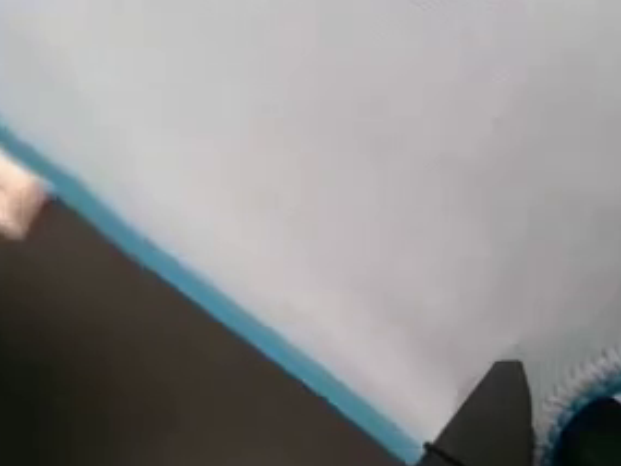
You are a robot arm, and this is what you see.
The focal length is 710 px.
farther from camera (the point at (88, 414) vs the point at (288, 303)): the point at (88, 414)
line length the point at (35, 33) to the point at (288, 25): 82 millimetres
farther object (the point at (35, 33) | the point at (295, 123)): the point at (35, 33)
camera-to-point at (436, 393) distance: 180 millimetres
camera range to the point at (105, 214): 225 millimetres
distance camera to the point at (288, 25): 183 millimetres
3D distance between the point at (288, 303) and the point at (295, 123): 49 millimetres
